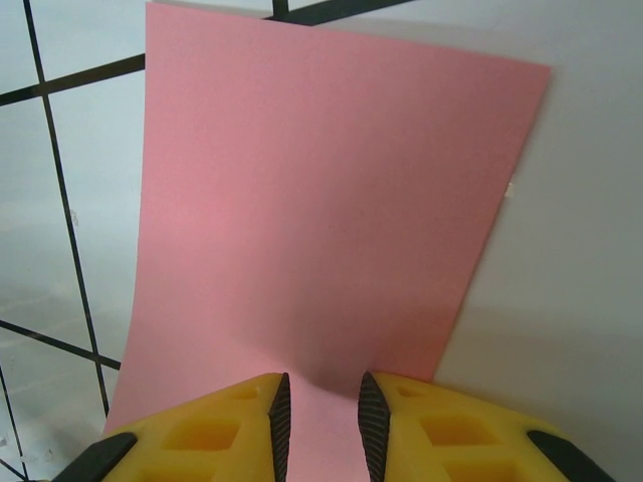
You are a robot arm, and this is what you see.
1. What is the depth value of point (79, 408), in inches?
6.8
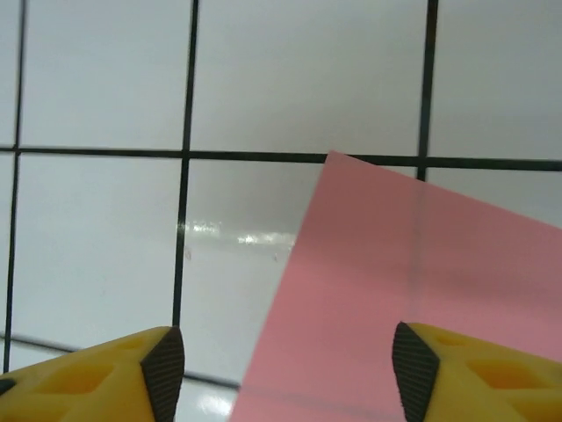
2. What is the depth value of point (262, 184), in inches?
5.8
